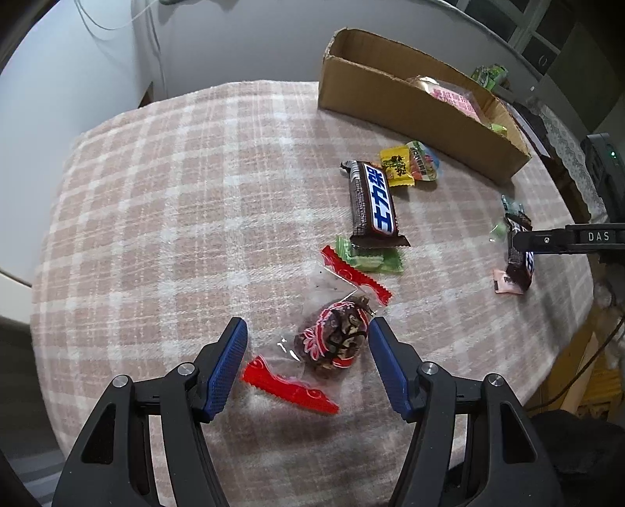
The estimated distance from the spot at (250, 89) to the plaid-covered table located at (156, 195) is 16.0 cm.
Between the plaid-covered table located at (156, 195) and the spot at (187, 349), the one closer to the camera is the spot at (187, 349).
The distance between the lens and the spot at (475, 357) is 14.3 cm.
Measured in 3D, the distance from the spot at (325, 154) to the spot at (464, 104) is 20.8 cm.
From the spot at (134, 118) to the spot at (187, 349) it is 25.7 cm.
